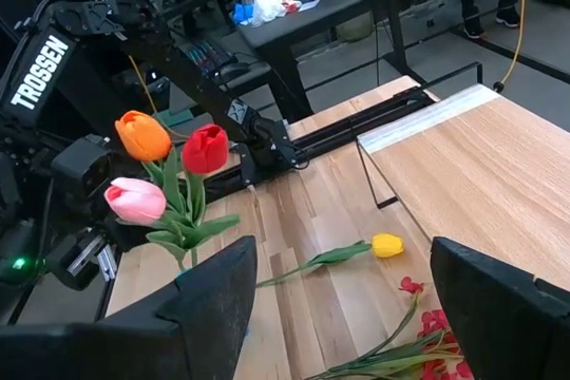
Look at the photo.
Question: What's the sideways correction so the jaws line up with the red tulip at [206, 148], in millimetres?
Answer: 107 mm left to line up with the red tulip at [206, 148].

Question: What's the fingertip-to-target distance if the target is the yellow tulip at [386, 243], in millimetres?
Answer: 400 mm, roughly.

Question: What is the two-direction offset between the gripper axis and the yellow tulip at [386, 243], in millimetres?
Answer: The alignment correction needed for the yellow tulip at [386, 243] in the gripper's frame is 90 mm right and 190 mm down.

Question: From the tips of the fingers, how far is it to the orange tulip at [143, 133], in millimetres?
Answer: My estimate: 269 mm.

